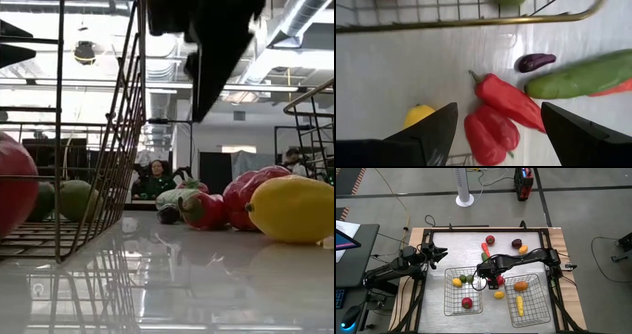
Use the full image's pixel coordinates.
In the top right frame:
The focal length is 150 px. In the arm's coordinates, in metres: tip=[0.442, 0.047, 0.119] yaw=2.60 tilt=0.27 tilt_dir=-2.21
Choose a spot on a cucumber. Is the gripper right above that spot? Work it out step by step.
Cucumber: at (581, 75)
Spot straight below the gripper: (491, 91)
Error right in the picture ≈ 0.121 m
Error up in the picture ≈ 0.022 m
Picture right, in the arm's axes = (cos(yaw), sin(yaw)) = (cos(2.60), sin(2.60)) = (-0.857, 0.516)
Picture up, in the arm's axes = (-sin(yaw), cos(yaw)) = (-0.516, -0.857)
Move = error right × picture right + error up × picture up = 0.121 × (-0.857, 0.516) + 0.022 × (-0.516, -0.857) = (-0.115, 0.044) m
Target = tip + move = (0.442, 0.047) + (-0.115, 0.044) = (0.327, 0.091) m
Length of the move = √((-0.115)² + 0.044²) = 0.123 m
Lined up (within 0.02 m)? 0.123 ≥ 0.02, so no
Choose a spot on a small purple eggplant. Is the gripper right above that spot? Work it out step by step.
Small purple eggplant: at (535, 61)
Spot straight below the gripper: (491, 91)
Error right in the picture ≈ 0.062 m
Error up in the picture ≈ 0.040 m
Picture right, in the arm's axes = (cos(yaw), sin(yaw)) = (cos(2.60), sin(2.60)) = (-0.857, 0.516)
Picture up, in the arm's axes = (-sin(yaw), cos(yaw)) = (-0.516, -0.857)
Move = error right × picture right + error up × picture up = 0.062 × (-0.857, 0.516) + 0.040 × (-0.516, -0.857) = (-0.074, -0.002) m
Target = tip + move = (0.442, 0.047) + (-0.074, -0.002) = (0.368, 0.045) m
Length of the move = √((-0.074)² + (-0.002)²) = 0.074 m
Lined up (within 0.02 m)? 0.074 ≥ 0.02, so no
